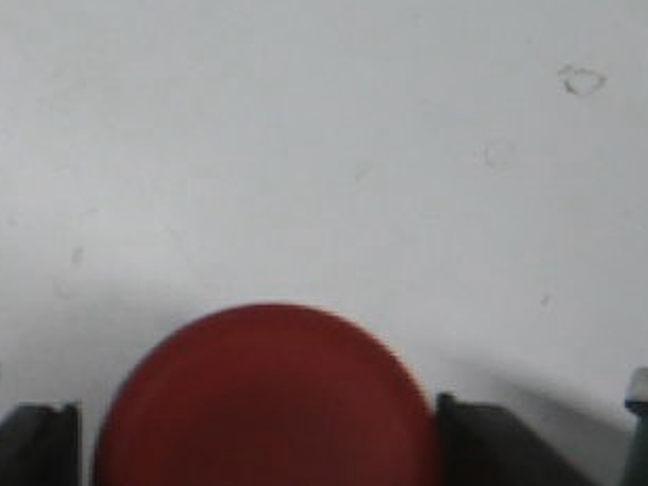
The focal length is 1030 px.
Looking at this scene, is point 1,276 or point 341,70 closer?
point 1,276

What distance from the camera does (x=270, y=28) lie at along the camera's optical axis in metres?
0.203

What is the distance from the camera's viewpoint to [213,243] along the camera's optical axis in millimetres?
193

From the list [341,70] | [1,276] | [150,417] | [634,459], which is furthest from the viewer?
[341,70]

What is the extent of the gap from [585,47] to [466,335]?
0.065 meters

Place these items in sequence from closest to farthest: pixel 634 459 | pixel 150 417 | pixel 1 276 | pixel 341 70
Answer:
pixel 150 417
pixel 634 459
pixel 1 276
pixel 341 70

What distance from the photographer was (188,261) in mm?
191

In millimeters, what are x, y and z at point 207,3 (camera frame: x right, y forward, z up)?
(-23, 201, 47)

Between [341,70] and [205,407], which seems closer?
[205,407]

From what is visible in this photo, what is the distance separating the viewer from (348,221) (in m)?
0.199

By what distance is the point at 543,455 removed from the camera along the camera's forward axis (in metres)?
0.110

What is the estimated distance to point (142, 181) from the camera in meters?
0.192

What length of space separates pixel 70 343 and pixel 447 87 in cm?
8.9

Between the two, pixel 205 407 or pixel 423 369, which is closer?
pixel 205 407

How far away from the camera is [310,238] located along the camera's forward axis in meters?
0.197

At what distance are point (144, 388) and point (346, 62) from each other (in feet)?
0.353

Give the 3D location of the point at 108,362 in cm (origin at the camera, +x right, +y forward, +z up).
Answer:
(-3.9, 18.5, -2.2)

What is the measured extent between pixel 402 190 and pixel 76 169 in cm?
6.3

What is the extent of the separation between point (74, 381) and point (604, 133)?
0.116 metres

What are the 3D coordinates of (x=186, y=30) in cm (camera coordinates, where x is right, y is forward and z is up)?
(-2.7, 19.9, 4.1)

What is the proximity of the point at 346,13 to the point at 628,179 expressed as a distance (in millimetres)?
66

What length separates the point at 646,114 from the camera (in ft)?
0.707

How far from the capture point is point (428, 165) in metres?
0.204
